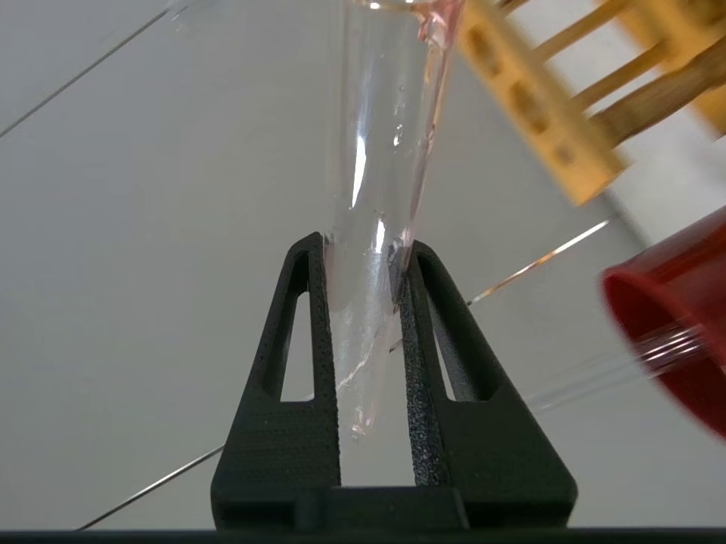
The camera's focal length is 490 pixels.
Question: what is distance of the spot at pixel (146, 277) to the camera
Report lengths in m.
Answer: 0.451 metres

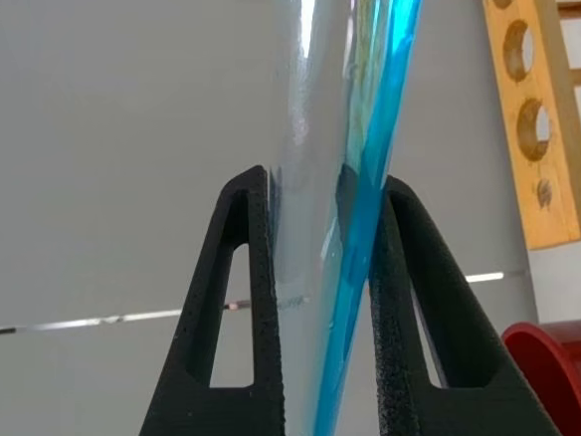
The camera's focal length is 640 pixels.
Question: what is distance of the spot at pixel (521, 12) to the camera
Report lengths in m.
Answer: 0.230 metres

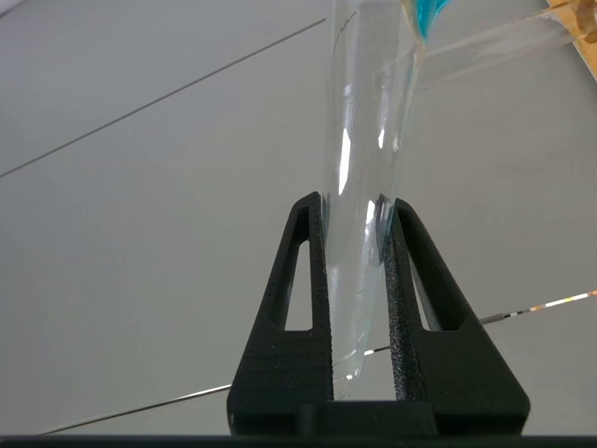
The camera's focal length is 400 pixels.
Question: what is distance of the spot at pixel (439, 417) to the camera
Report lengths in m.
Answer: 0.064 metres

